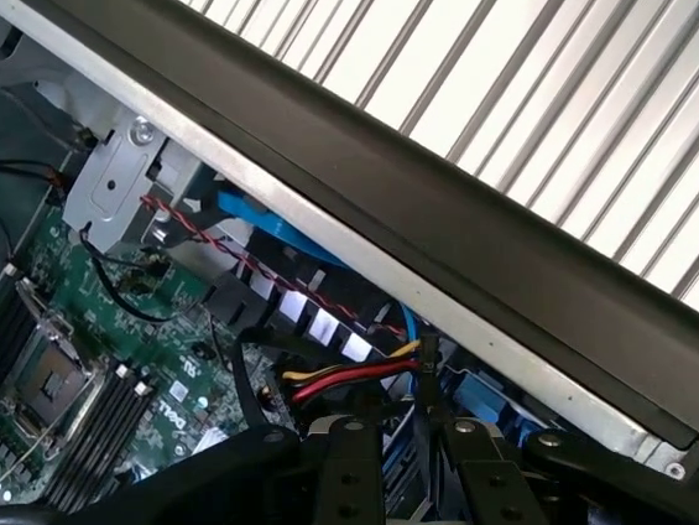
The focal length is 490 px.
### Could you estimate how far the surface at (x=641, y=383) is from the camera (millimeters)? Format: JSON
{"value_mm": 141}

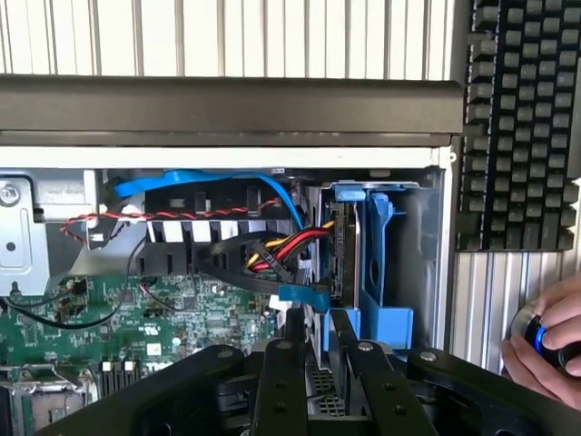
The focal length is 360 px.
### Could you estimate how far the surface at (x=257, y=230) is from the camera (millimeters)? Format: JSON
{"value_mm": 266}

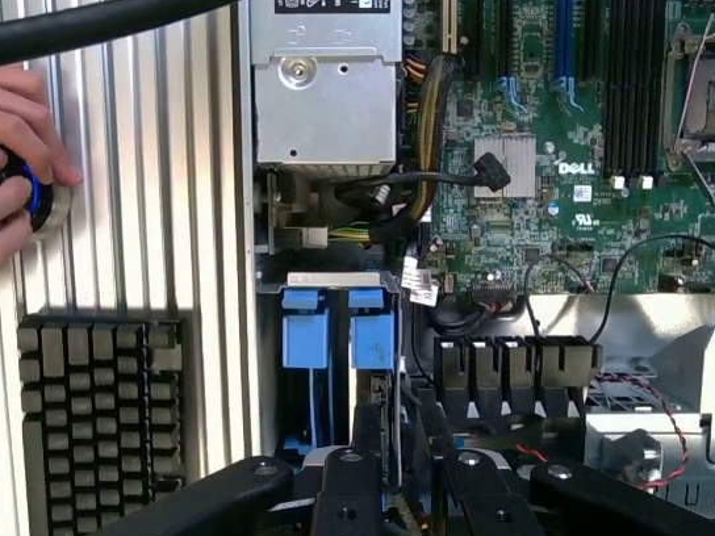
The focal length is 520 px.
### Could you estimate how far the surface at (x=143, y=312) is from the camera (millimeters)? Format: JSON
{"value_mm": 415}

